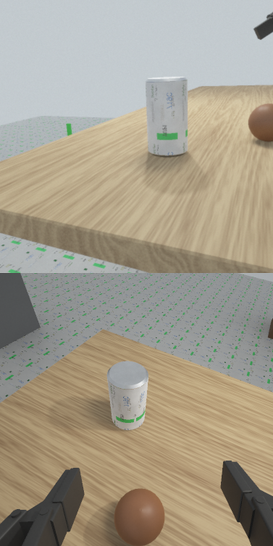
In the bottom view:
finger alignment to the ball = 1 cm left / 10 cm down
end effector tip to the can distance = 18 cm
